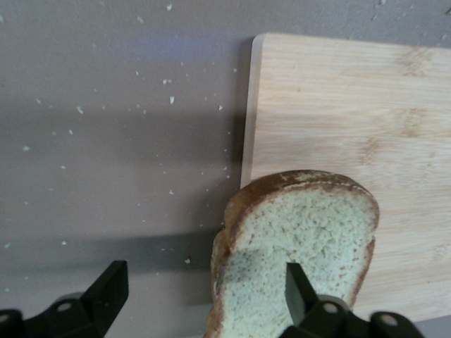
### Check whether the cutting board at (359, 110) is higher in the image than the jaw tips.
Yes.

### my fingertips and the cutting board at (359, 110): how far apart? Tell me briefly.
Estimated at 13.2 cm.

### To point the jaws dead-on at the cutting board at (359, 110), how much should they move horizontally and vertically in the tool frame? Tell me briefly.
The gripper should go 9.1 cm right and 9.5 cm up.

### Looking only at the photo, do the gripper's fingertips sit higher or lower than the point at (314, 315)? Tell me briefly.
The gripper's fingertips are higher in the photo.

